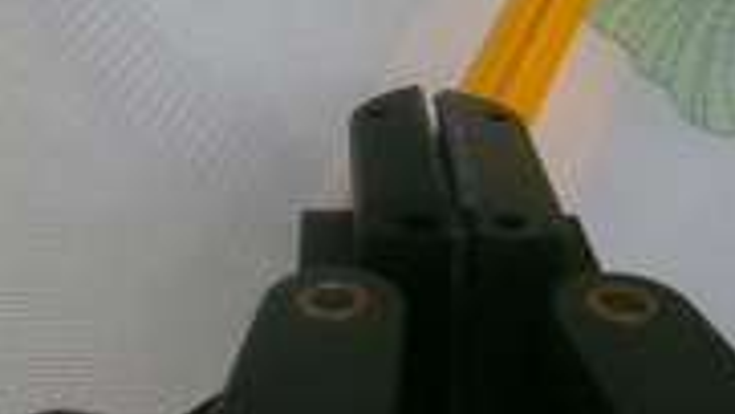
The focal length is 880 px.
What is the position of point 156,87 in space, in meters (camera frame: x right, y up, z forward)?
(-0.027, 0.015, 0.111)

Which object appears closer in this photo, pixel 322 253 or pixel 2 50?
pixel 322 253

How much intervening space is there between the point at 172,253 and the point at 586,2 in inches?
2.68

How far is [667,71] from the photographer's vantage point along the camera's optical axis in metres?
0.126

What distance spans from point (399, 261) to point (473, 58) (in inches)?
1.97

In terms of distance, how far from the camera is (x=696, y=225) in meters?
0.122

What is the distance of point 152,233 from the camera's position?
10.7 cm

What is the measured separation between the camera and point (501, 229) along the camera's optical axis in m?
0.080

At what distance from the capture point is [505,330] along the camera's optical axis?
0.262 ft

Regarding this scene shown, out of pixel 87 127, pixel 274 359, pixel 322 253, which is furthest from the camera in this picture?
pixel 87 127

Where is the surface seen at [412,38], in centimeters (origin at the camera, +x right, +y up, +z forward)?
(0.6, 2.3, 12.0)

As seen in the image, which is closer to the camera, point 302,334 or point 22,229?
point 302,334

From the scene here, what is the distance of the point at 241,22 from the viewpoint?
116 mm

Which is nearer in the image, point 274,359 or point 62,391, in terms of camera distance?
point 274,359

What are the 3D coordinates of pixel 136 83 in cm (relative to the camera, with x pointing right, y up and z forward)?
(-2.9, 1.6, 11.1)

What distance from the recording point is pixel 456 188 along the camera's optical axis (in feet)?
0.280

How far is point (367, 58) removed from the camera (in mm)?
118

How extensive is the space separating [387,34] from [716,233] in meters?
0.053

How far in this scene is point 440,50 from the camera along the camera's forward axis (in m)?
0.120

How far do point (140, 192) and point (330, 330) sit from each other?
0.048 metres

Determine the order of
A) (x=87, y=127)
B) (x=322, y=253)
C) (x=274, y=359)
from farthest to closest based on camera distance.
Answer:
(x=87, y=127)
(x=322, y=253)
(x=274, y=359)
